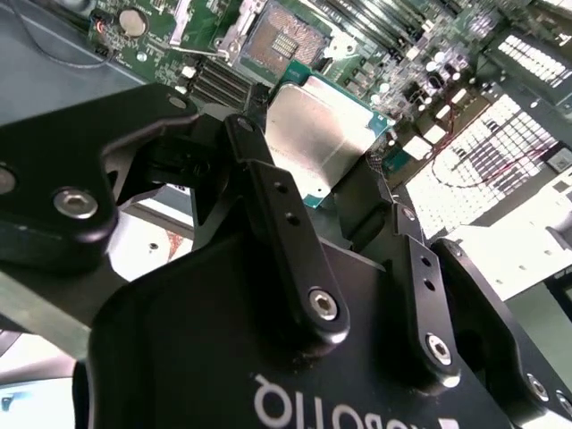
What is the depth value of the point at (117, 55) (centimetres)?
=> 30.4 cm, roughly.
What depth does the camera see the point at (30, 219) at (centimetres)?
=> Estimated at 5.8 cm.
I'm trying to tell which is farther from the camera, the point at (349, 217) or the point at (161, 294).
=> My answer is the point at (349, 217).
